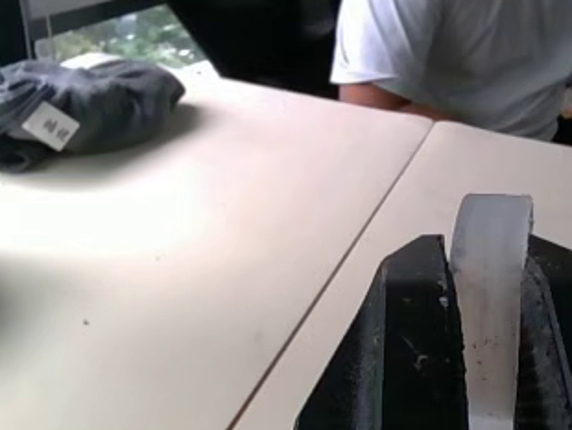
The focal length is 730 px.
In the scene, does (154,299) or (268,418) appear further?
(154,299)

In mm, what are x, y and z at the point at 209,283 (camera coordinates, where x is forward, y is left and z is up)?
(450, 45, -41)

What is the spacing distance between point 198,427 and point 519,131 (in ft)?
2.65

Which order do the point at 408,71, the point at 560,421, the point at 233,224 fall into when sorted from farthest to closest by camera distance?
1. the point at 408,71
2. the point at 233,224
3. the point at 560,421

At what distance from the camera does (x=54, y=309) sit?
425 millimetres

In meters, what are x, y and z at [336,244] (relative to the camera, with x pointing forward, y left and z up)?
(0.491, -0.034, -0.020)

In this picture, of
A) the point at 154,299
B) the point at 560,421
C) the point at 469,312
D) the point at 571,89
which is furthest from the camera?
the point at 571,89

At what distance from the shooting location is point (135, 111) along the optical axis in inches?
23.62

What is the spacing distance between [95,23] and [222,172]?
628 mm

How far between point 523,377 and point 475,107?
0.96 metres

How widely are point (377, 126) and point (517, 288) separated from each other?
59.1 centimetres

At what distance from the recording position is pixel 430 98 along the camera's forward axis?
0.96 meters

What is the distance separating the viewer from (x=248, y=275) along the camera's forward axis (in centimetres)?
45.6

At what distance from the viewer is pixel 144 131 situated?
0.61m

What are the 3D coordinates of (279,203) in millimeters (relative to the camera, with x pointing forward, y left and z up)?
(535, 4, 8)

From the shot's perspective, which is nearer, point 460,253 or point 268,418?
point 460,253

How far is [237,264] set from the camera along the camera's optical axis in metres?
0.47

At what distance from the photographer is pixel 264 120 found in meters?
0.66

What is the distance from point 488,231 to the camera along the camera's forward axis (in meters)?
0.09

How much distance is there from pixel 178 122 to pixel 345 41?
34.9cm

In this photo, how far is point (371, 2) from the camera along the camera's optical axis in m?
0.89

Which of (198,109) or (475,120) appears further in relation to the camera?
(475,120)

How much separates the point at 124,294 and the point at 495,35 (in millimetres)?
682
